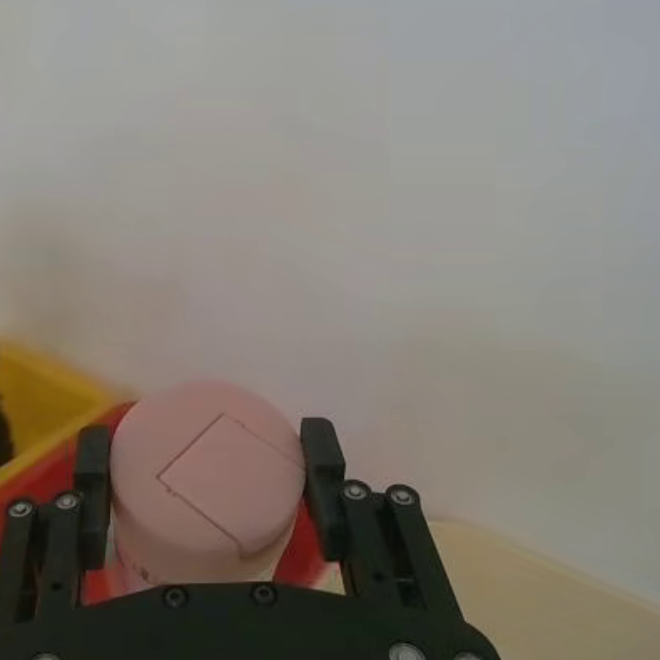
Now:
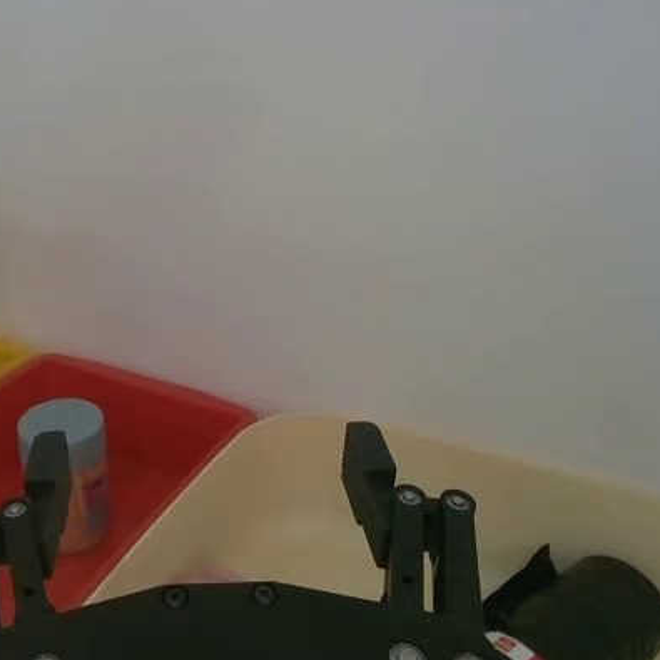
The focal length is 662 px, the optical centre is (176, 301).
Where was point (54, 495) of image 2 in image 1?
on the gripper
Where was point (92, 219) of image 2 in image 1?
[185, 267]
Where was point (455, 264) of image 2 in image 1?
[642, 390]
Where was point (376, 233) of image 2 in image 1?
[538, 336]
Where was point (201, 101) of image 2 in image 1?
[324, 152]
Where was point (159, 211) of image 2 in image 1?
[264, 270]
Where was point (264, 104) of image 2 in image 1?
[405, 166]
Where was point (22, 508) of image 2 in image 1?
on the gripper
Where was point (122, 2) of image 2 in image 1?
[234, 25]
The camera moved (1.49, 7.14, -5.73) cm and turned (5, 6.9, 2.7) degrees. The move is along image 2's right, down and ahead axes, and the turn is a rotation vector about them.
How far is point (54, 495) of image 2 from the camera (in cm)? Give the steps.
Same point in image 1: it moves with the camera, so can't triangulate
Depth by eye ~ 15.2 cm
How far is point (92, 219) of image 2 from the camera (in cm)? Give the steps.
Same point in image 1: (185, 267)
Lens distortion: small
Corrected for the turn = (185, 267) rotated by (-5, -6.9, -2.7) degrees = (105, 326)
Parallax in y = 326 - 219 = 107 px
Pixels from centre = 326 - 301 = 25 px
Depth = (focal length * move down - pixels from centre * move ahead) / parallax = (662 * 7.14 - 25 * (-5.73)) / 107 = (4726.68 - (-143.25)) / 107 = 4869.93 / 107 = 45.5 cm
